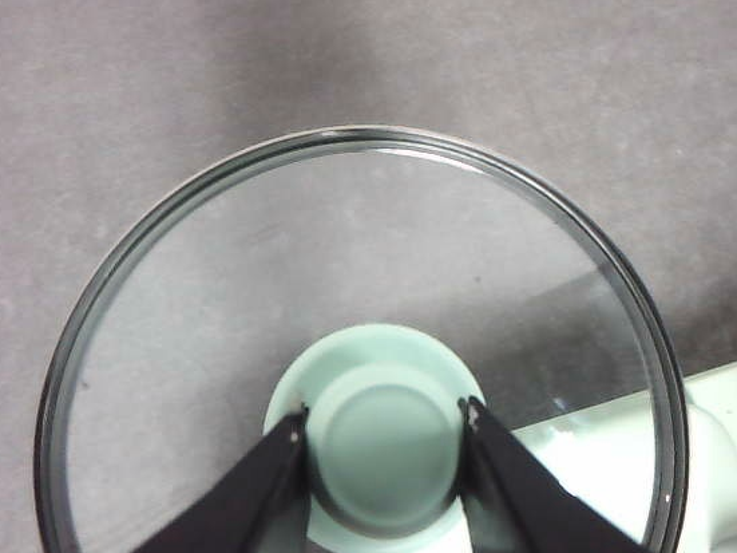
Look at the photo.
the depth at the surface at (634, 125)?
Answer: Around 38.8 cm
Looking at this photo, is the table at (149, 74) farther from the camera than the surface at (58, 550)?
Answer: Yes
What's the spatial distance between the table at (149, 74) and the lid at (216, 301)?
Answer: Around 15.1 cm
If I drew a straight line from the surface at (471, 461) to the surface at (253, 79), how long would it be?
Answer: Around 33.2 cm
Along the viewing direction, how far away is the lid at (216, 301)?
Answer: Around 34.8 cm
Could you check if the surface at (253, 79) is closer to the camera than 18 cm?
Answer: No
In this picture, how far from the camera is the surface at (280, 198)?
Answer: Around 35.9 cm
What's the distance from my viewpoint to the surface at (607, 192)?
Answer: Around 37.9 cm
